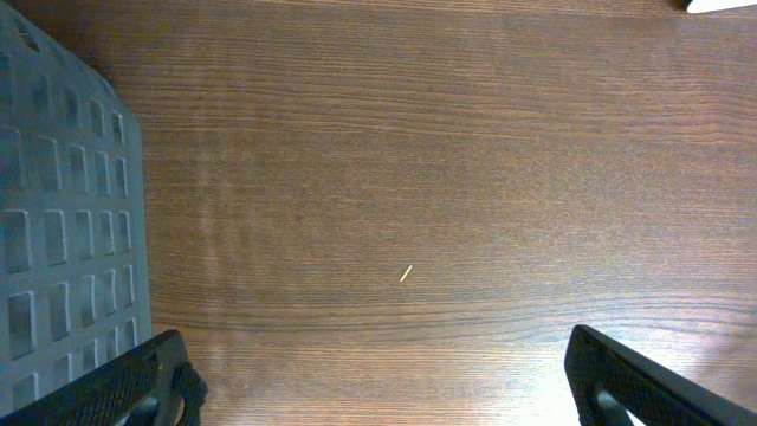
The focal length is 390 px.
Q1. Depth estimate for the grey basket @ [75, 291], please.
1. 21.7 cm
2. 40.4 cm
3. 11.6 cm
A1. 1

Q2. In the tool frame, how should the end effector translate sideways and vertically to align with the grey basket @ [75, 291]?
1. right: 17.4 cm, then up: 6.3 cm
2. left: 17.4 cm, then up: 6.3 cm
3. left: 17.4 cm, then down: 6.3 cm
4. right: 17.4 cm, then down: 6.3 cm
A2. 3

